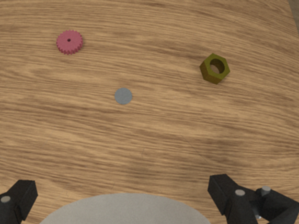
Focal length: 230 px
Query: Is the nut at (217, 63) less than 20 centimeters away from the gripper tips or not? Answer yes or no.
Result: no
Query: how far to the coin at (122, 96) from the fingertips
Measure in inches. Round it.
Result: around 8 inches
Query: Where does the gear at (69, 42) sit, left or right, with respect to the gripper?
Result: left
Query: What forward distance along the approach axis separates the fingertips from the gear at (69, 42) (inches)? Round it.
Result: around 9 inches
